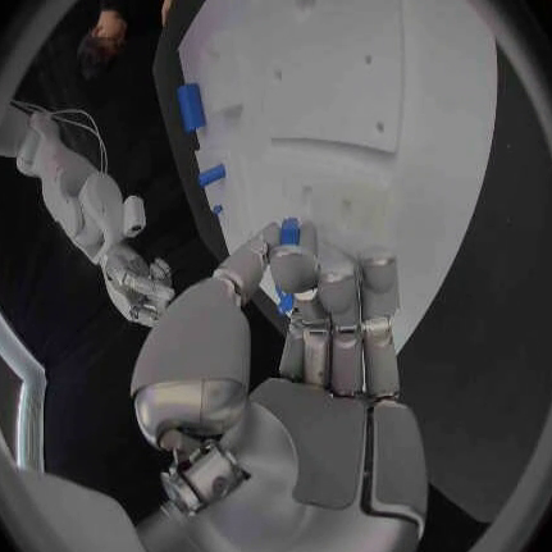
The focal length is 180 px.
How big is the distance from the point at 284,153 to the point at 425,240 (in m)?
0.128

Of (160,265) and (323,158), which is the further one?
(160,265)

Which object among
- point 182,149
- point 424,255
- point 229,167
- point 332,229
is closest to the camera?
point 424,255

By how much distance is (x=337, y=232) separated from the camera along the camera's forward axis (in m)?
0.131

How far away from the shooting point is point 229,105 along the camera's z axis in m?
0.147

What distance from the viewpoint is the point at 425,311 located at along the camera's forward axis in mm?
109

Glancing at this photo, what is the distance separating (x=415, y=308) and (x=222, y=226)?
14.87 inches

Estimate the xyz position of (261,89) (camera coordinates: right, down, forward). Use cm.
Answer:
(-1.2, -13.6, 12.3)

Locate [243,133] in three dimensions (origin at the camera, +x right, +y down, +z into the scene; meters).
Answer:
(-0.036, -0.130, 0.172)

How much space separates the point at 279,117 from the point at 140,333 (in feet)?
3.517

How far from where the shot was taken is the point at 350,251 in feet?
0.424

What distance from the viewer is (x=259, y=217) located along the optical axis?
0.226 m

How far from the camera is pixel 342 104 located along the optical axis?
0.083m

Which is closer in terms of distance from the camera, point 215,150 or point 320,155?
point 320,155

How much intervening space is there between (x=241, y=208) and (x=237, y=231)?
0.237 feet

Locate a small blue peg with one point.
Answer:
(290,233)

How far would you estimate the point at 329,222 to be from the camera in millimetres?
133

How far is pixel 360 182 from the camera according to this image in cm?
9.9
